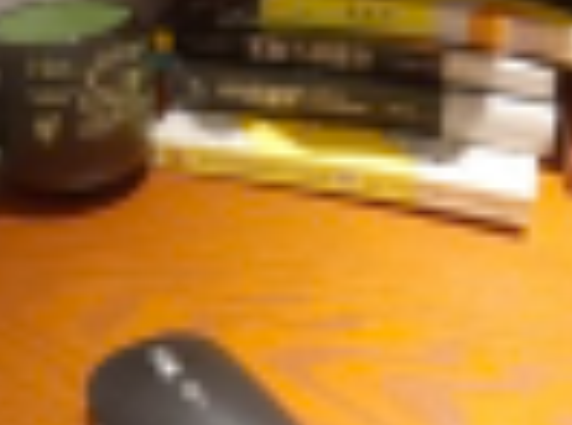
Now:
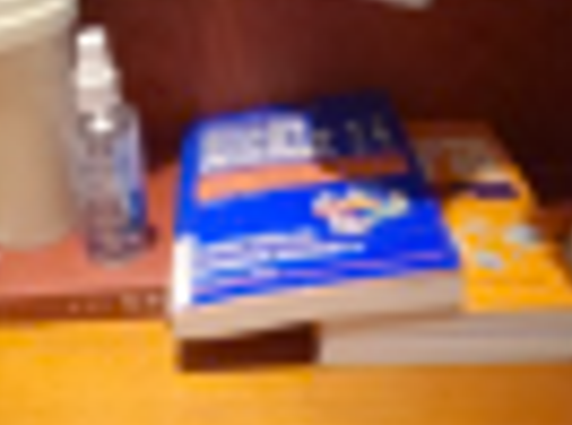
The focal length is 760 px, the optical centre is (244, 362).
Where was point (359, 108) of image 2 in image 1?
out of view
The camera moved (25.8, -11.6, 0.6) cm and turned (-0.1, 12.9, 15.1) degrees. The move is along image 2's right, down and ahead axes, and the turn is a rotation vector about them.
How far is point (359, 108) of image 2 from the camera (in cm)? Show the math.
In image 1: out of view, so can't triangulate
Estimated depth ≈ 50.6 cm
